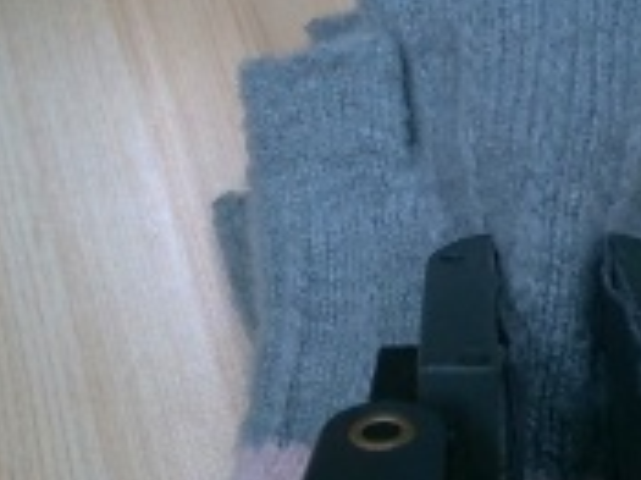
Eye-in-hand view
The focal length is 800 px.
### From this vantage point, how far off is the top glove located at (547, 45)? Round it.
9 cm

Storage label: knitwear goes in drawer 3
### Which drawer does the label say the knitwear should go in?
Drawer 3

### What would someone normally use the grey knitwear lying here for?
It is normally worn on the hands to keep them warm.

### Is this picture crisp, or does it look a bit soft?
It looks soft and slightly blurry, without much fine detail.

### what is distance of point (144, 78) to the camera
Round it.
20 cm

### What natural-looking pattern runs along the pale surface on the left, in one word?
Woodgrain

